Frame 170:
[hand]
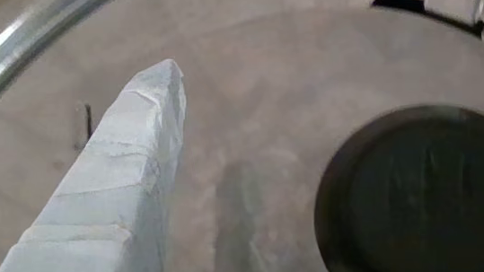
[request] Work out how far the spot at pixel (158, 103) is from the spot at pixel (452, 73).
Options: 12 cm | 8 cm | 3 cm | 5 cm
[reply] 8 cm
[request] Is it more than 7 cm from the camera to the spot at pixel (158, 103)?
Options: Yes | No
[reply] Yes
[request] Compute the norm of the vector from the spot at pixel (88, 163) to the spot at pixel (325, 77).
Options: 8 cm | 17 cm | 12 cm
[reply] 8 cm
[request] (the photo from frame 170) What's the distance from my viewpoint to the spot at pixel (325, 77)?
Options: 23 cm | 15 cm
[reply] 15 cm
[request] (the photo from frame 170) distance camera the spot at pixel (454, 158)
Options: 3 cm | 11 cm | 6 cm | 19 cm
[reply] 11 cm
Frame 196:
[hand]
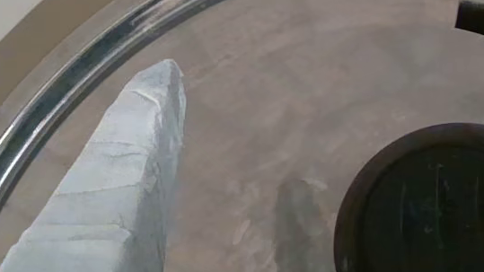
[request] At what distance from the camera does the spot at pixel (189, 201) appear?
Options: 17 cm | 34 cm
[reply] 17 cm
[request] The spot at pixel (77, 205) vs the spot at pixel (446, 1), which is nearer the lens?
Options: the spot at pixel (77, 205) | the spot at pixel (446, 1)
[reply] the spot at pixel (77, 205)
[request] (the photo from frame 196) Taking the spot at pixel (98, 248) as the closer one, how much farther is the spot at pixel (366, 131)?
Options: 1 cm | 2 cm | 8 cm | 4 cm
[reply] 8 cm
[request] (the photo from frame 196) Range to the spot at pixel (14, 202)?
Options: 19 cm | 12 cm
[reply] 19 cm
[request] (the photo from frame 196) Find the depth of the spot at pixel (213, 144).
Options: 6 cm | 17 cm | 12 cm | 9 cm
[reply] 17 cm
